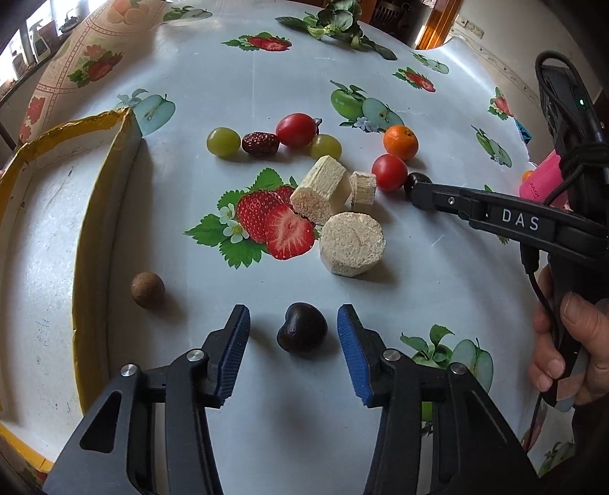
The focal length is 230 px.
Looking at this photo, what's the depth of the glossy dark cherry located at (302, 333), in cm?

Roughly 11.2 centimeters from the viewpoint.

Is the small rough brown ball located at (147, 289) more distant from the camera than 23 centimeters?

no

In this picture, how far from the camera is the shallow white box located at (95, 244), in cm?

I'd estimate 10.3 centimeters.

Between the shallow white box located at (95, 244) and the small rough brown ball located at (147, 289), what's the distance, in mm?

~47 millimeters

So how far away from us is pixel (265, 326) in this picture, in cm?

Estimated at 12.7 centimeters.

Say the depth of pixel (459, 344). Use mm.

Roughly 127 millimeters from the viewpoint.

